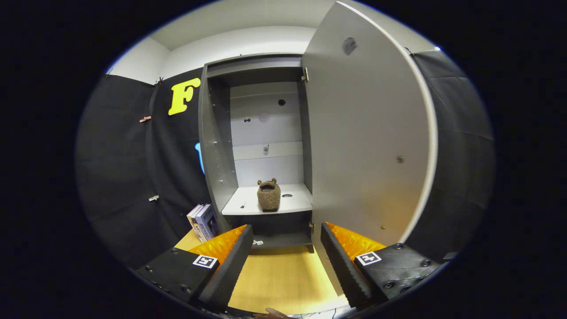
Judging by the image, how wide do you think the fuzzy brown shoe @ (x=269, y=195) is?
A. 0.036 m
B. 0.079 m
B
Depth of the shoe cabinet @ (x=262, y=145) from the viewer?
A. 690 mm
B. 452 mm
A
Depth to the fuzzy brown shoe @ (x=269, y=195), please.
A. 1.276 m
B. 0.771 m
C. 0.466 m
C
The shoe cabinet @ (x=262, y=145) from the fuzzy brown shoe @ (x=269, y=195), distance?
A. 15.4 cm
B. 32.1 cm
B
